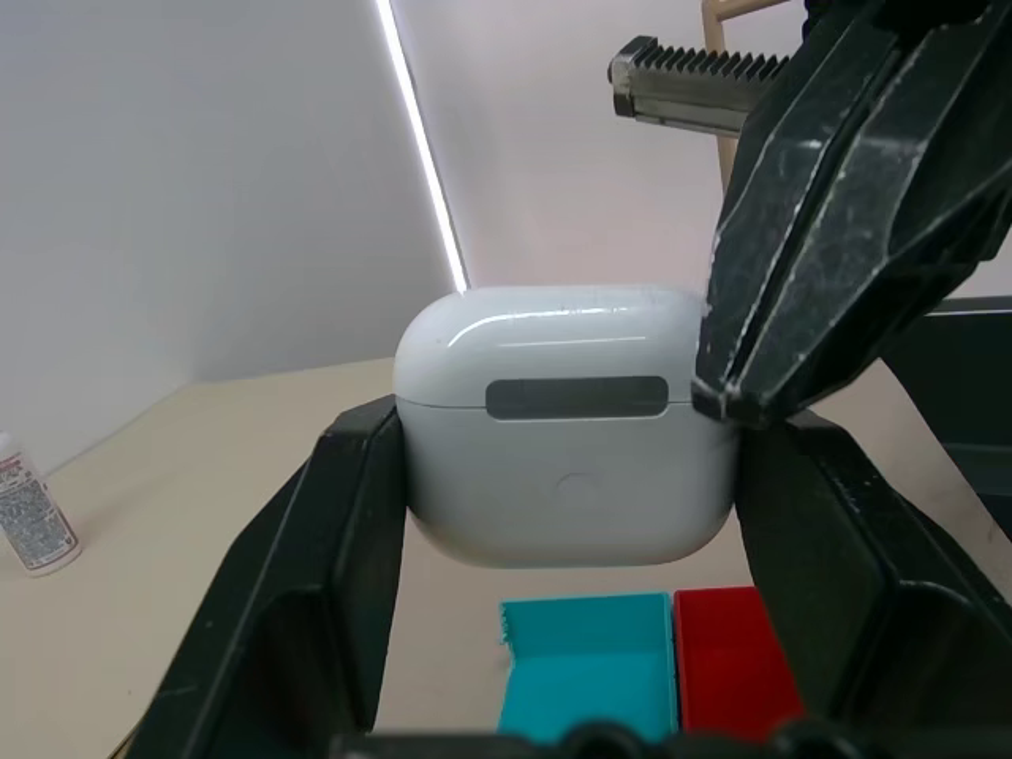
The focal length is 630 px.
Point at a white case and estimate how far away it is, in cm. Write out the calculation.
Location: (566, 424)
Edge pixels: (404, 430), (717, 423)
Apparent span = sqrt((717 - 404)^2 + (430 - 423)^2) = 313 px
Real span: about 4.2 cm
Depth = focal length * real span / apparent span = 630 * 4.2 / 313 = 8.5 cm
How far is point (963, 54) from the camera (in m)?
0.065
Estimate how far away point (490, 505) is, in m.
0.088
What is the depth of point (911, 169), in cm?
6.1
